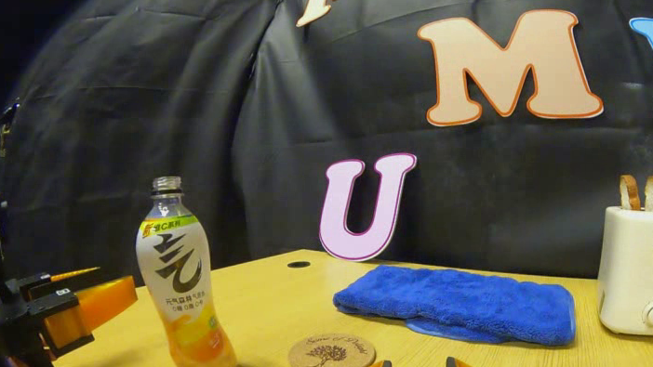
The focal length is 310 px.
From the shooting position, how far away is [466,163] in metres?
0.623

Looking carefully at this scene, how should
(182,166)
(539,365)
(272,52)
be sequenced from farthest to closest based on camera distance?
(272,52), (182,166), (539,365)

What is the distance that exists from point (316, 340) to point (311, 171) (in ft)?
2.287

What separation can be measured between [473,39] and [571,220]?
20.68 inches

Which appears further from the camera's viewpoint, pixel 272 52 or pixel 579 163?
pixel 272 52

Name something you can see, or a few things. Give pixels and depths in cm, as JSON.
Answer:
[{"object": "coaster", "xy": [332, 355], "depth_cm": 28.5}]

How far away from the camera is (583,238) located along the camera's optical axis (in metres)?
0.423

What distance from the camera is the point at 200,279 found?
248 millimetres

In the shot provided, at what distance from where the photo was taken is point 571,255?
440mm

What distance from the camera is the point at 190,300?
0.753 feet

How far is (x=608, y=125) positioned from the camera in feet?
1.247

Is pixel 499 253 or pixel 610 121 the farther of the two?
pixel 499 253

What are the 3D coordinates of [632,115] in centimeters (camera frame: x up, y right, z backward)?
(19.8, 55.5, -33.8)

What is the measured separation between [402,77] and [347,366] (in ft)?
2.433

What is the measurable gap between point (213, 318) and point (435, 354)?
9.63 inches

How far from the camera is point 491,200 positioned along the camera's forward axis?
1.910ft

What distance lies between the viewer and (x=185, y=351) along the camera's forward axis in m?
0.213

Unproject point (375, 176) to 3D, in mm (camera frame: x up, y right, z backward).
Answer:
(24, 134, -820)
